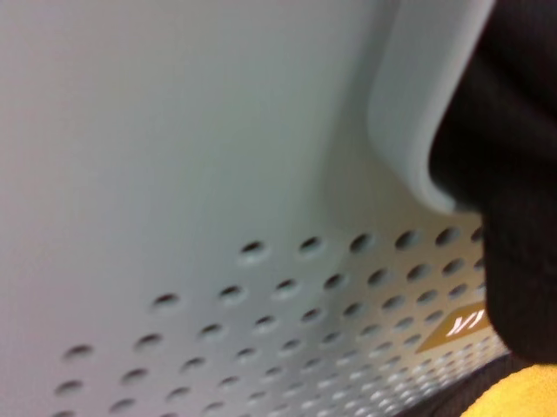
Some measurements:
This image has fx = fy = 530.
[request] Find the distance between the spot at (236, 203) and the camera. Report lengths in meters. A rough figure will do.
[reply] The depth is 0.07m.
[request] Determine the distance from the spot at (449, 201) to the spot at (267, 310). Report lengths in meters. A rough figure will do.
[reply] Around 0.04m.
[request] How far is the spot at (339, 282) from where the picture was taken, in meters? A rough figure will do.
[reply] Estimated at 0.10m.
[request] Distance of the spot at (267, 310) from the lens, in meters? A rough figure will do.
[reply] 0.09m or so.
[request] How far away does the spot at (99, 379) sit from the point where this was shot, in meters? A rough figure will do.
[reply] It's 0.08m away.
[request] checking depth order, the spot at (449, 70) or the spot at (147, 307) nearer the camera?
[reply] The spot at (449, 70), it seems.
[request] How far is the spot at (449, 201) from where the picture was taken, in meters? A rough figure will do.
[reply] That's 0.07m.
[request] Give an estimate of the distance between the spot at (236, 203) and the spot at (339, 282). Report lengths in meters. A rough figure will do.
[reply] Estimated: 0.04m.
